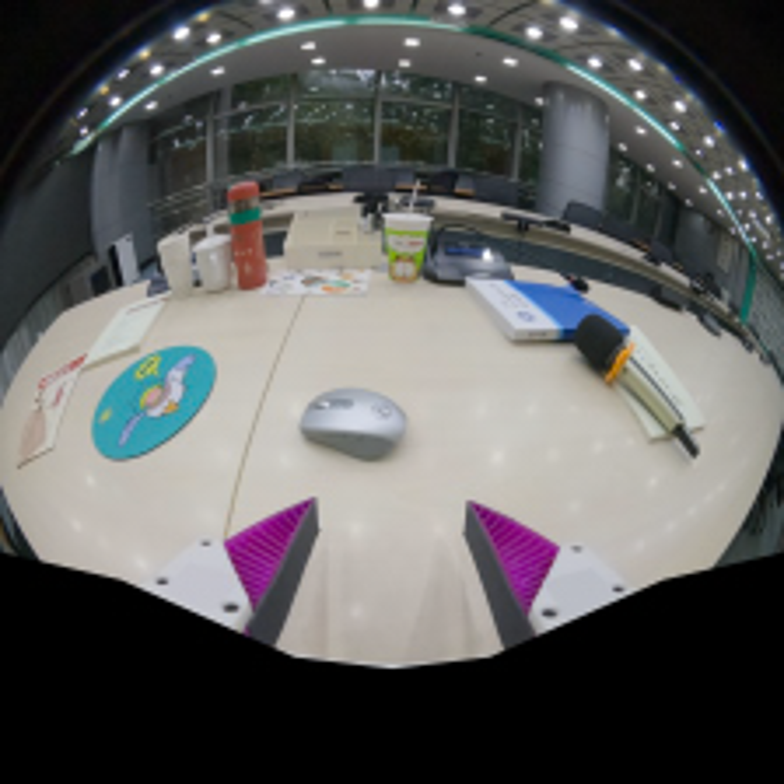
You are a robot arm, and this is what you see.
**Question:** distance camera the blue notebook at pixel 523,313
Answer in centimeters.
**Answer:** Roughly 45.6cm from the viewpoint.

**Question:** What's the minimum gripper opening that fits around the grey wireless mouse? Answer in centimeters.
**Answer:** Maybe 5.7cm.

